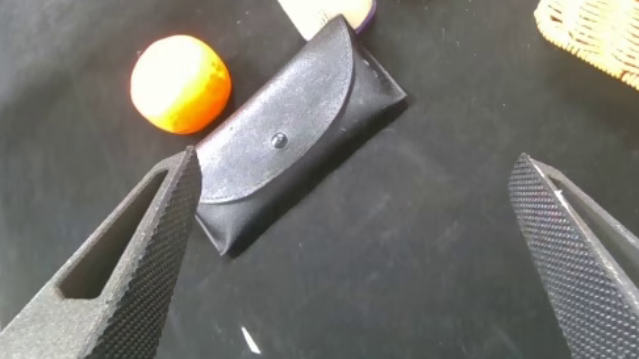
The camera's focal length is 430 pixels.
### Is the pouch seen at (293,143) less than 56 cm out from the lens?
yes

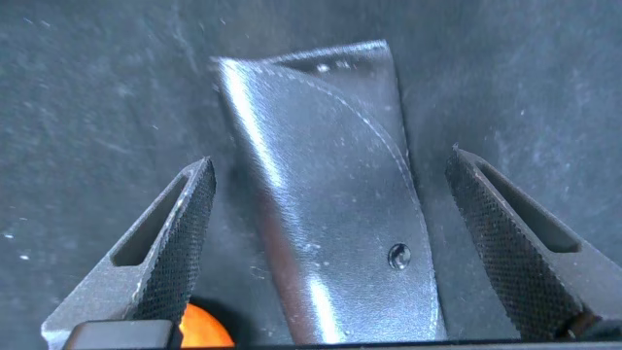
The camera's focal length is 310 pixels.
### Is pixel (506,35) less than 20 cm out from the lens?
yes

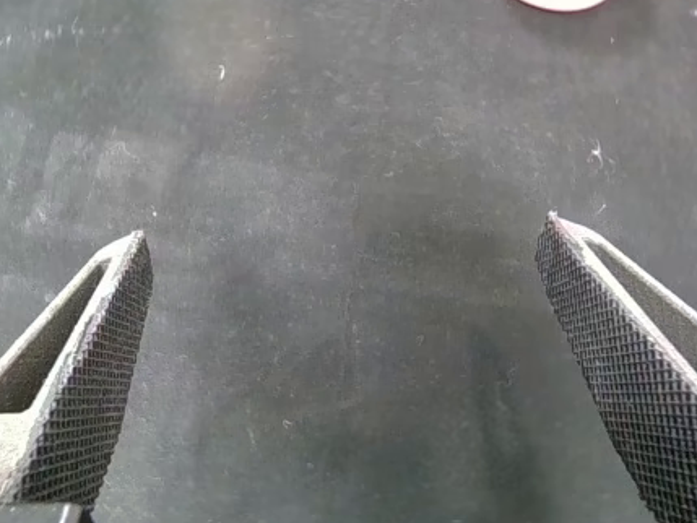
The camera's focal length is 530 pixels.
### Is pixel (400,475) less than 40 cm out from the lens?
yes

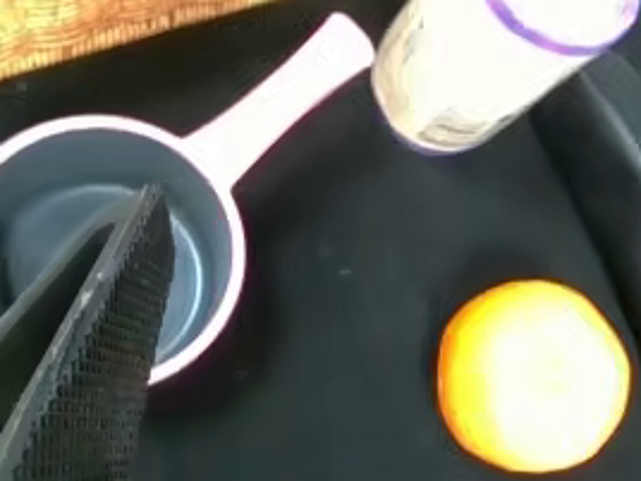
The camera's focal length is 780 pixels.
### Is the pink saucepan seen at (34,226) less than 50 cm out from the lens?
yes

